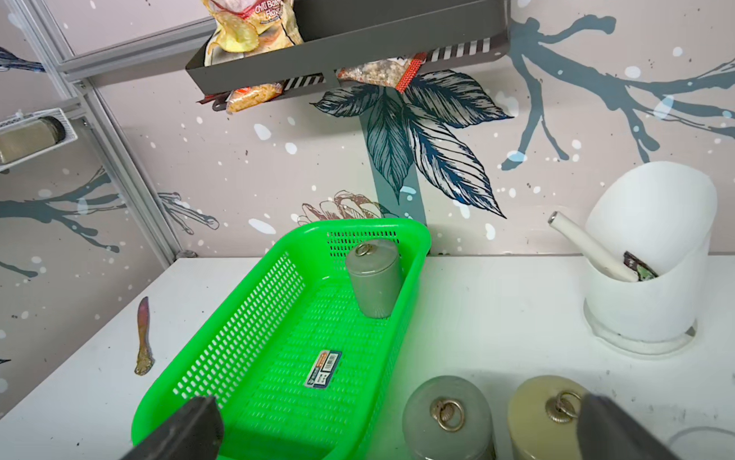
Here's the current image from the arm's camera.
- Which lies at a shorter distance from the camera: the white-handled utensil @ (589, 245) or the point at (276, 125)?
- the white-handled utensil @ (589, 245)
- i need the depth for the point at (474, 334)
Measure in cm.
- 51.3 centimetres
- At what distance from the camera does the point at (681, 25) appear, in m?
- 0.425 metres
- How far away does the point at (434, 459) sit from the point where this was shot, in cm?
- 31.8 centimetres
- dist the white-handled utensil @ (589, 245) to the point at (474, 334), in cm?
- 18.8 centimetres
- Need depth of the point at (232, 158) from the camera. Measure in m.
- 0.774 metres
